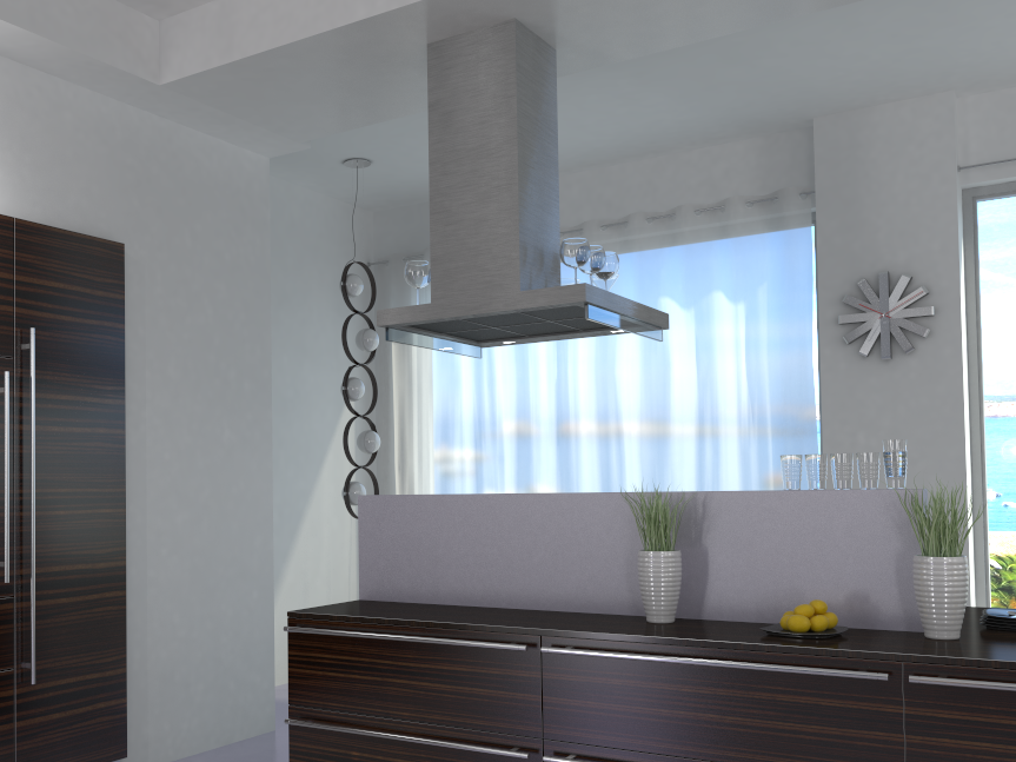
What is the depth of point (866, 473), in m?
3.365
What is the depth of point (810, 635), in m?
3.240
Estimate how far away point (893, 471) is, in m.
3.321
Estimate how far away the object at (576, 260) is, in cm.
423.0
